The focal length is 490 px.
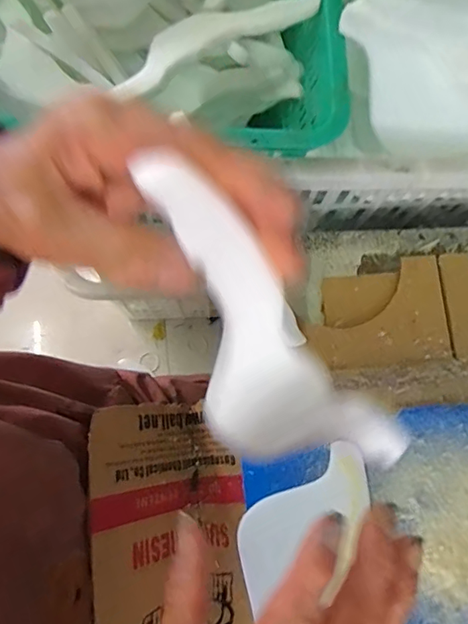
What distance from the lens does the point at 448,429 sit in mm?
511

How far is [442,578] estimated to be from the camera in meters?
0.469

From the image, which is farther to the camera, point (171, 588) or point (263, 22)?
point (263, 22)

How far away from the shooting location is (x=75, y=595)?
40.2 centimetres

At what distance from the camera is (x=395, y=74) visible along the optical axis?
46.3cm

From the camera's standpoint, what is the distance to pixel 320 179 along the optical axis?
0.475 m

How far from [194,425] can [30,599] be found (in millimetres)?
254

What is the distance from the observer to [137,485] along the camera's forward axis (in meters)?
0.489

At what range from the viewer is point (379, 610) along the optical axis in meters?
0.203

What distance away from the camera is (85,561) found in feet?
1.393

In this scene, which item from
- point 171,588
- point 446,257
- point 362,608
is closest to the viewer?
point 362,608

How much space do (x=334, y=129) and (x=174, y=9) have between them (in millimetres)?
258

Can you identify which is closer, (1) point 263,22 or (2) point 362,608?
(2) point 362,608

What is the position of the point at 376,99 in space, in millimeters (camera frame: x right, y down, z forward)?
(141, -211, 483)

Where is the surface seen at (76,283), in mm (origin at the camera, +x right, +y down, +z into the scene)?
(-263, -48, 816)

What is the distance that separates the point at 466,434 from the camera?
0.509 metres

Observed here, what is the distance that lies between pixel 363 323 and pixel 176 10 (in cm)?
40.8

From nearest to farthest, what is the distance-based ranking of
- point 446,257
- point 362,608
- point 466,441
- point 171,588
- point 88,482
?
1. point 362,608
2. point 171,588
3. point 88,482
4. point 466,441
5. point 446,257

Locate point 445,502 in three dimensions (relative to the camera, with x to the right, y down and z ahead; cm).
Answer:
(21.2, 19.1, 48.9)

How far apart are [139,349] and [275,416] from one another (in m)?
0.957

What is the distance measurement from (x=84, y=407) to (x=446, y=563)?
388mm

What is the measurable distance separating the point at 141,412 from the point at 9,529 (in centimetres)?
19.6

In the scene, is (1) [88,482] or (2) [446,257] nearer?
(1) [88,482]
